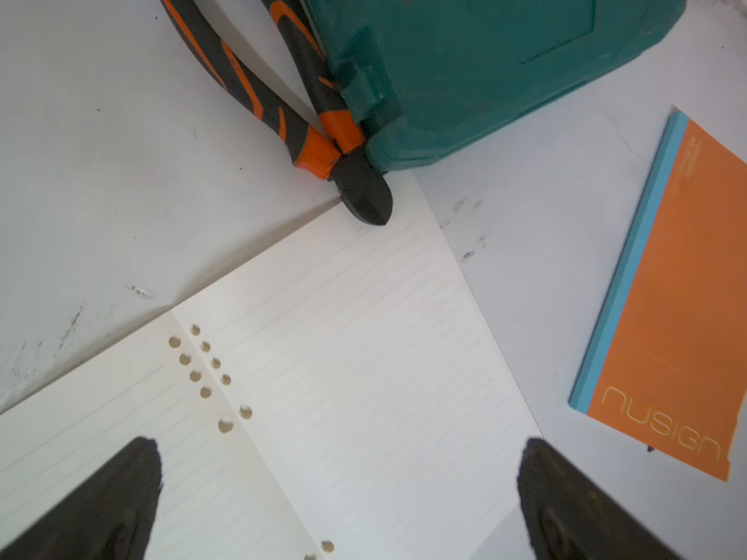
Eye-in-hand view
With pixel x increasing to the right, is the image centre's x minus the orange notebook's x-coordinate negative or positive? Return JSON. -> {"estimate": "negative"}
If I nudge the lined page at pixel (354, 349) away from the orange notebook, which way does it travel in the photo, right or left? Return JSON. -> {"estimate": "left"}
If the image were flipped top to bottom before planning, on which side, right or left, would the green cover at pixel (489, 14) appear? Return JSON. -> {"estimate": "right"}
